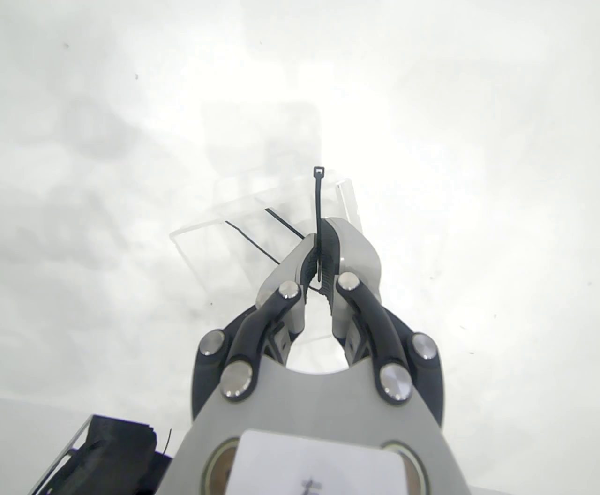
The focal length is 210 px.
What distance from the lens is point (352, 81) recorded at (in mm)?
116

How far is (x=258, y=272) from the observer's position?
156mm

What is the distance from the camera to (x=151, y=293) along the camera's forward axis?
0.529ft

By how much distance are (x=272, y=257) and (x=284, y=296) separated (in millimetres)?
72

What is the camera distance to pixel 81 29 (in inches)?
4.07

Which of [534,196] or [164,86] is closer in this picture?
[164,86]

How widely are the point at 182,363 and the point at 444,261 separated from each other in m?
0.24

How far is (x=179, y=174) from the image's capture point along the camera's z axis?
0.13 metres

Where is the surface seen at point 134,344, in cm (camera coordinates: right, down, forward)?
(-15.8, 9.8, 18.0)

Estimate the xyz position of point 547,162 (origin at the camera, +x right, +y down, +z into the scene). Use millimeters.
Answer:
(148, -44, 135)

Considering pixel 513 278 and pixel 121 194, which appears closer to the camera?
pixel 121 194

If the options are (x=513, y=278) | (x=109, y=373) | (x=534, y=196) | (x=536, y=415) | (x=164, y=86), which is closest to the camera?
(x=164, y=86)

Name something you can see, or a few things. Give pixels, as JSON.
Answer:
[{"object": "clear holder", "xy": [212, 219]}]

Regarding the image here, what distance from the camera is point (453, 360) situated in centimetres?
19.8

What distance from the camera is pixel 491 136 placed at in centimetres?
12.8

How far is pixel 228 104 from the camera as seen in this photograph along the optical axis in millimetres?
117

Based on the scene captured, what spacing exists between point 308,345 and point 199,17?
0.23 metres
